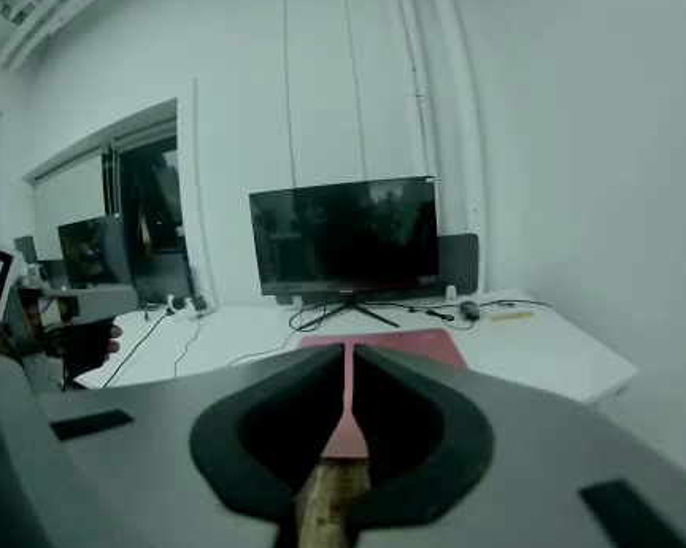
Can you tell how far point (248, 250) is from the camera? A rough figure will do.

106 centimetres

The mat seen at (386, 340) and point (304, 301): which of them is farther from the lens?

point (304, 301)

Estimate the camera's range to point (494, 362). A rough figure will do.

54 centimetres

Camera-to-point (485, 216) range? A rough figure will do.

84 centimetres

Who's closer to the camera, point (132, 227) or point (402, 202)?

point (402, 202)

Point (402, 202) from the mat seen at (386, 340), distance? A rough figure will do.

43 centimetres

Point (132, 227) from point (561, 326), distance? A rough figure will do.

232 centimetres

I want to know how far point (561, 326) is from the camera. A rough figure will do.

60 centimetres

